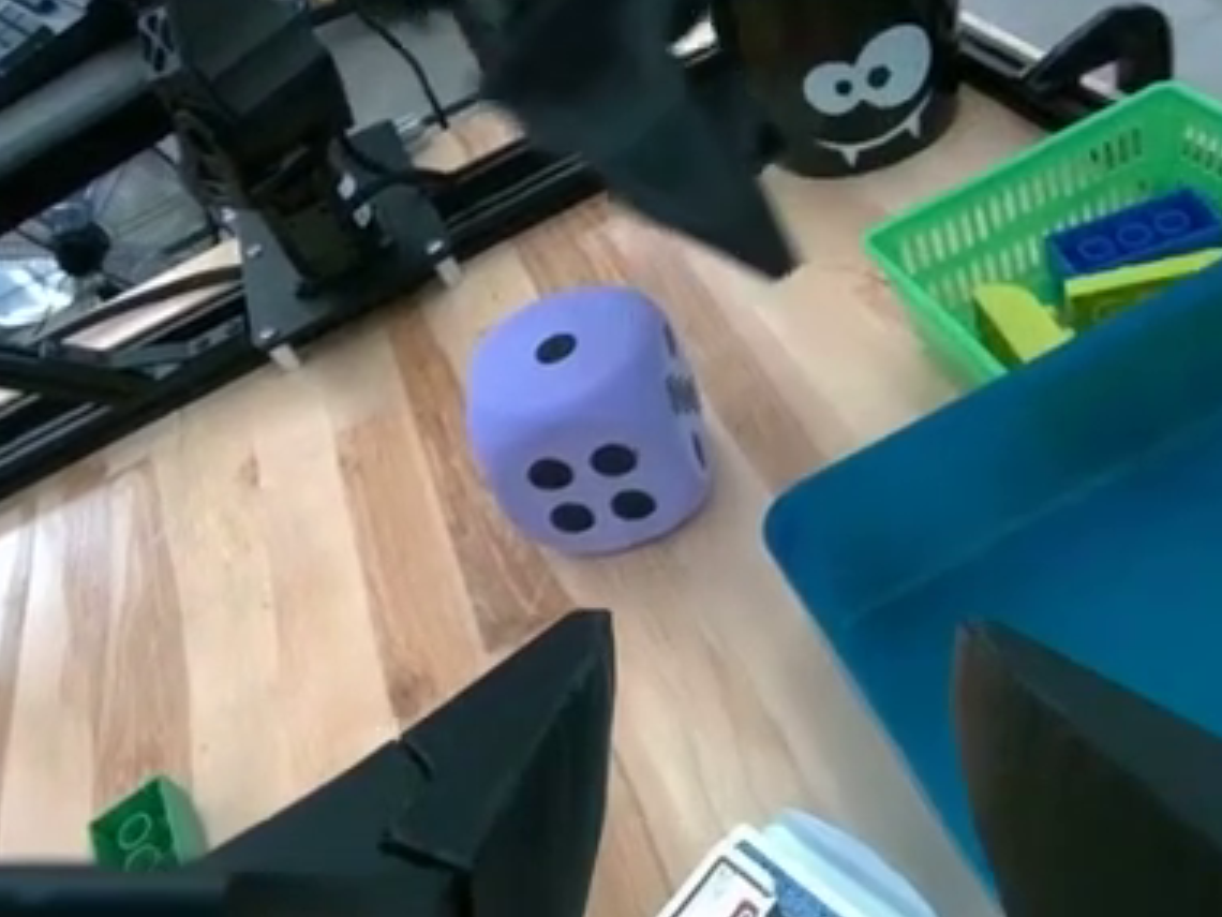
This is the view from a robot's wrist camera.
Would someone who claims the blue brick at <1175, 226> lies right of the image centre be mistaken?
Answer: no
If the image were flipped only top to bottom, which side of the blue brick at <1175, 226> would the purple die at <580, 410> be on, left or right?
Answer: left
